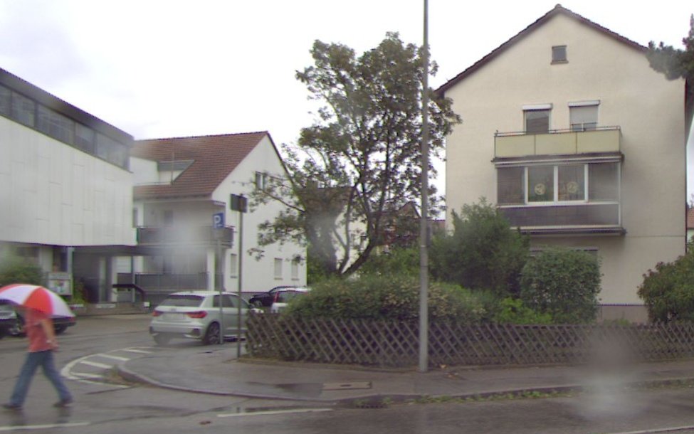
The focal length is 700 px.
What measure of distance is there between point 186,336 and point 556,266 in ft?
32.0

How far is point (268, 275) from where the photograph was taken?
164 ft

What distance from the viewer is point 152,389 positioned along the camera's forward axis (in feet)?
36.4

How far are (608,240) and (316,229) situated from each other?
14721 mm

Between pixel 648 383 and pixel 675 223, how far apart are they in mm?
14839

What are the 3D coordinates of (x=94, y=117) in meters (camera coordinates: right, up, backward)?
(-11.27, 4.26, -34.31)

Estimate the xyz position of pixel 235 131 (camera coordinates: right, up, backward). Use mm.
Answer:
(-7465, 5579, -50424)

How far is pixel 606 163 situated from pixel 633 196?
5.10 ft

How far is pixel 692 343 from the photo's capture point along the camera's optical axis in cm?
1467

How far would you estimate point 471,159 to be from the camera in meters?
27.6

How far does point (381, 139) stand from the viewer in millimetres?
15715

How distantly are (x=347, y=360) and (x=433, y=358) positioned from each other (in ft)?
5.30

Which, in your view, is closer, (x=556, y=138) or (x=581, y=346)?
(x=581, y=346)

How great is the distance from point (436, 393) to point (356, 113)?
6343 mm

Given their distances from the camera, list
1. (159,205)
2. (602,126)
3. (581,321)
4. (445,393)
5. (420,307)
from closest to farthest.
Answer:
(445,393) → (420,307) → (581,321) → (602,126) → (159,205)

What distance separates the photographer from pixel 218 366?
1259 cm

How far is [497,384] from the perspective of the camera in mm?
10780

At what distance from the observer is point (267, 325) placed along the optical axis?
14748mm

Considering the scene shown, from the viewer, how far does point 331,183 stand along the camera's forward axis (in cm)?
1705

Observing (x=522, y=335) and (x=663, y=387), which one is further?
(x=522, y=335)

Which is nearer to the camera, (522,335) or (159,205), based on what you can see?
(522,335)

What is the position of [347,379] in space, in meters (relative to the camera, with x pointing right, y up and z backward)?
(0.02, -2.52, -11.25)

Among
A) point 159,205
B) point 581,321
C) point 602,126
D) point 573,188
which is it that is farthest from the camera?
point 159,205
